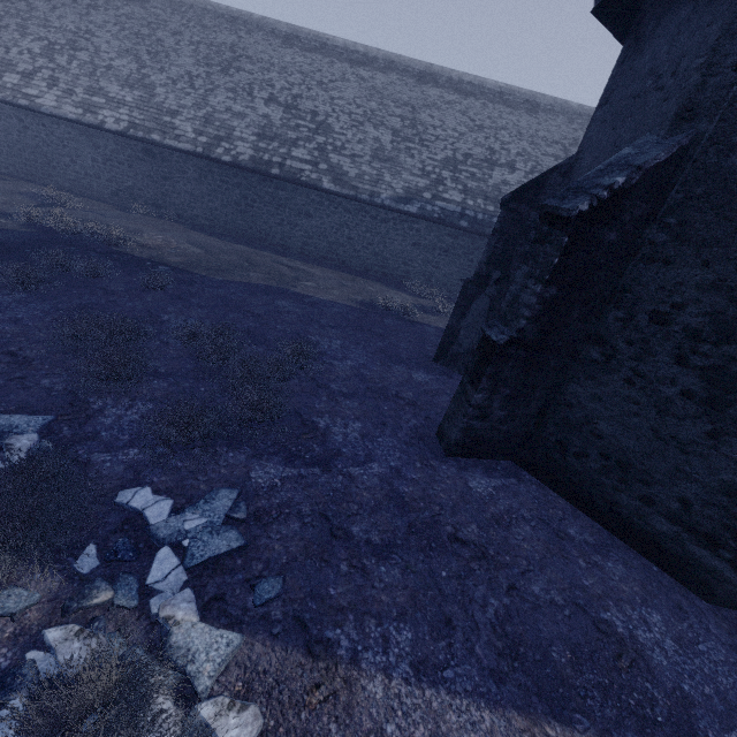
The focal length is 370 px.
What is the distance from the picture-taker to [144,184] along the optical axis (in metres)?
15.8

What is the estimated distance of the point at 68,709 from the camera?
2541mm

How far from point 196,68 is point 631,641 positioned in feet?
75.7

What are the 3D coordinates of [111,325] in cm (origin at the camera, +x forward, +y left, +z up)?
(653, 456, 77)

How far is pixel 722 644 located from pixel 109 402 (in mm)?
8703

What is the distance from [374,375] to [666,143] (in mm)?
5877

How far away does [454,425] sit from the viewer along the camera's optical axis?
6223mm

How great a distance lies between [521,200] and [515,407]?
4418 mm

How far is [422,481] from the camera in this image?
565 cm

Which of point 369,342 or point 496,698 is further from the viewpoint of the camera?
point 369,342

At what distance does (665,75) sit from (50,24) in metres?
24.3

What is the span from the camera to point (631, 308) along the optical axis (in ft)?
16.5

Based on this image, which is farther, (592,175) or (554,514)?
(554,514)

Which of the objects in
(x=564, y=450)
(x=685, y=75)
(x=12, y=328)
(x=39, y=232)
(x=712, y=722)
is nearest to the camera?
(x=712, y=722)

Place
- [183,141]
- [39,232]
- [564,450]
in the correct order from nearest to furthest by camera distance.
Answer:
[564,450], [39,232], [183,141]

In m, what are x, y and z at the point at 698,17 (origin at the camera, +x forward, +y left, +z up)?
(4.50, -4.03, 4.29)

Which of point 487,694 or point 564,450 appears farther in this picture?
point 564,450

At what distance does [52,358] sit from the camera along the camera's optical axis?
6.08 m

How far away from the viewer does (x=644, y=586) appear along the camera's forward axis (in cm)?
493

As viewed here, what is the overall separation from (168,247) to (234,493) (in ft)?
37.1

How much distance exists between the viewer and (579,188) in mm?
4793

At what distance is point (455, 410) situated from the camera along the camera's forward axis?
20.6 feet

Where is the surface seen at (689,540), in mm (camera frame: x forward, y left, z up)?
(4977, -4331, -2325)
